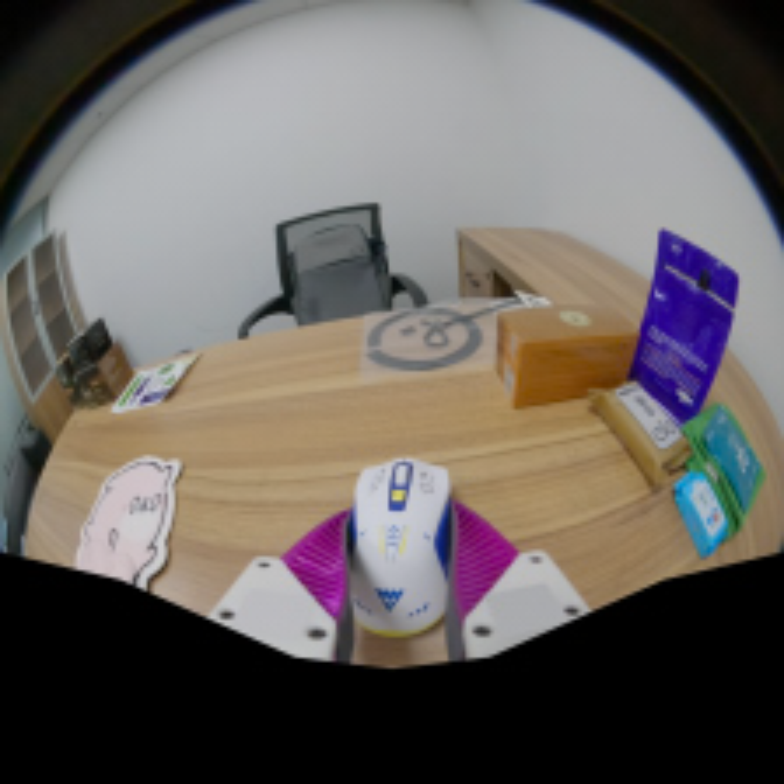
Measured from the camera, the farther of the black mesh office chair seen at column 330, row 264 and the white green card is the black mesh office chair.
